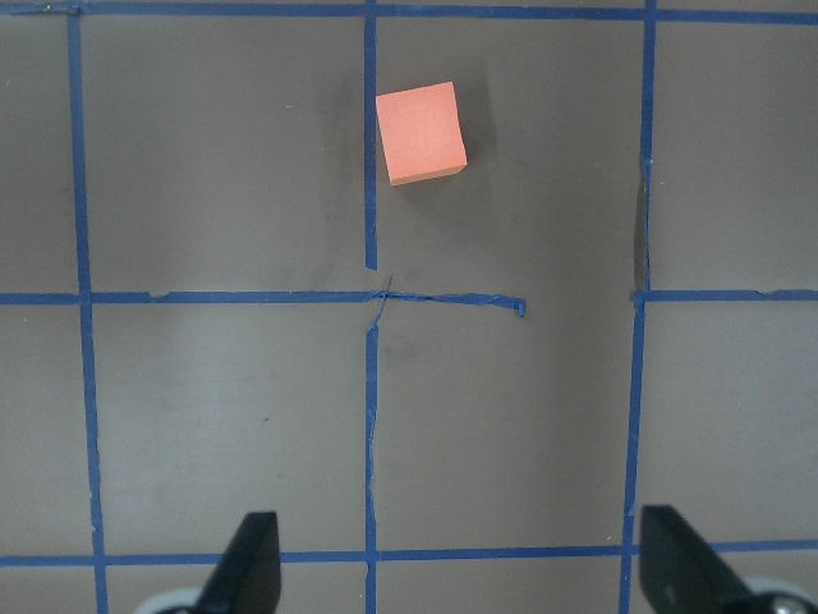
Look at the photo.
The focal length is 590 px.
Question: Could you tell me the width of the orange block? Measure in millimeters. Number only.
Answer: 59

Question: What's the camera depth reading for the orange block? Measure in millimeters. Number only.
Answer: 450

